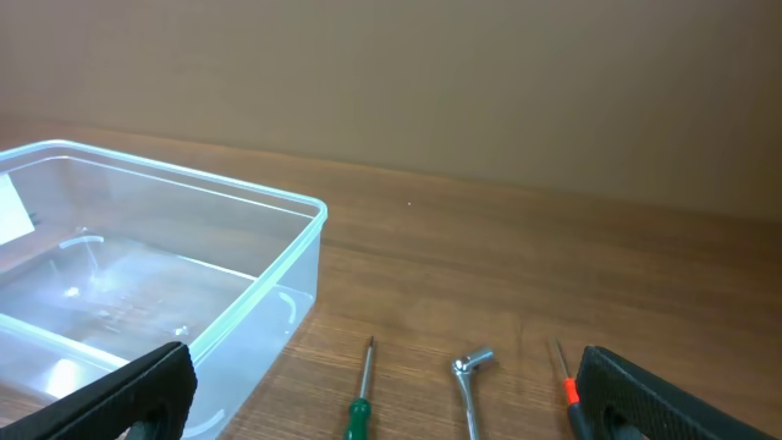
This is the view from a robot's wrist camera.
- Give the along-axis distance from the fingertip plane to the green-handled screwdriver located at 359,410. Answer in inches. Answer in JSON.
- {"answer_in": 4.6}
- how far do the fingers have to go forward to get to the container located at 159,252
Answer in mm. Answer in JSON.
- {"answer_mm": 275}
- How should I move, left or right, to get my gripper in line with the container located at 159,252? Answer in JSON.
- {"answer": "left"}
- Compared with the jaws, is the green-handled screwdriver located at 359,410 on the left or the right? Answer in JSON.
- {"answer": "left"}
